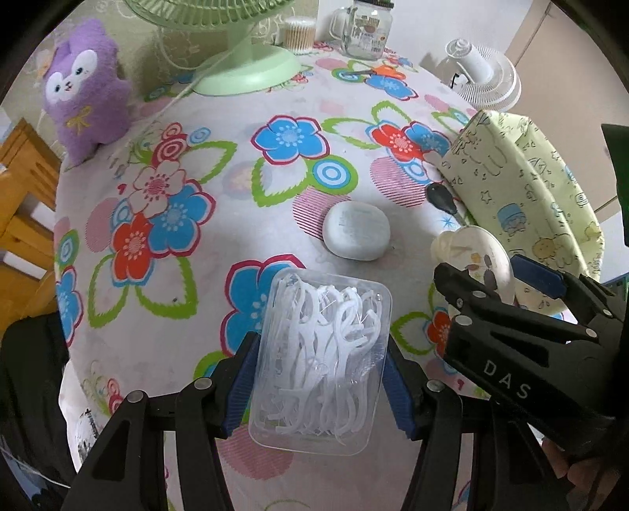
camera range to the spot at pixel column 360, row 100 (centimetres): 26
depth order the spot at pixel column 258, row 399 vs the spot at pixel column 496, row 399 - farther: spot at pixel column 258, row 399
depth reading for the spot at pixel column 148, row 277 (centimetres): 17
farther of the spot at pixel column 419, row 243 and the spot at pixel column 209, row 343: spot at pixel column 419, row 243
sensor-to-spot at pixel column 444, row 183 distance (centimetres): 23
